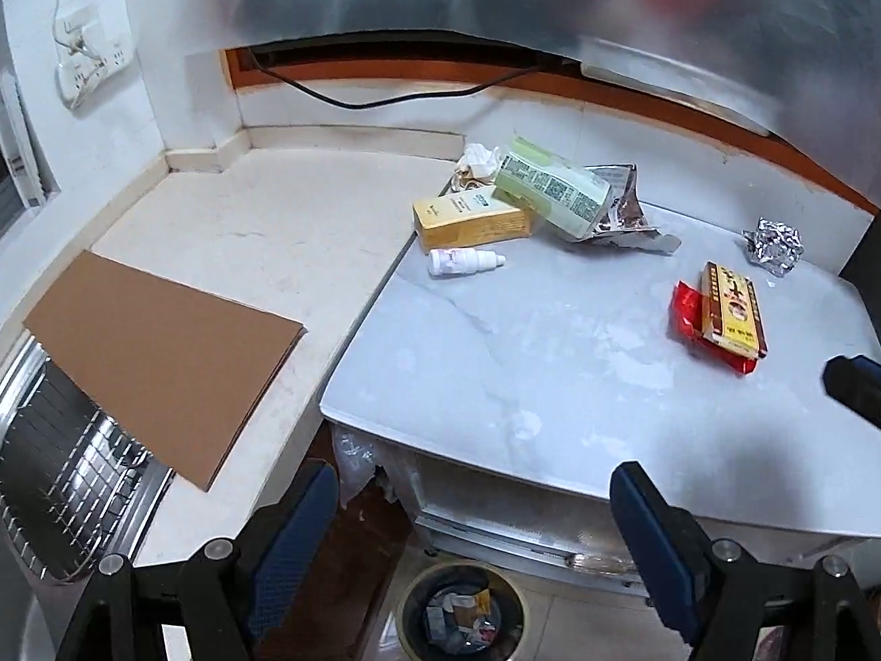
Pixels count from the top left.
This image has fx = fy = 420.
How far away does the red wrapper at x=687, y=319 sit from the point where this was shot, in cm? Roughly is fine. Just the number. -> 35
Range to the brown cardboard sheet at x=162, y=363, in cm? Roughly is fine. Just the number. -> 31
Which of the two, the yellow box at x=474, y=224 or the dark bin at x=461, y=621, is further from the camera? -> dark bin
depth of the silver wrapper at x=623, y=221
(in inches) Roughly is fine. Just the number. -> 16
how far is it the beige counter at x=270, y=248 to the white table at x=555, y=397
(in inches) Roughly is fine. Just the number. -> 13
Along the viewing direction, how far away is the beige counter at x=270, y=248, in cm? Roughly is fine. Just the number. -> 42
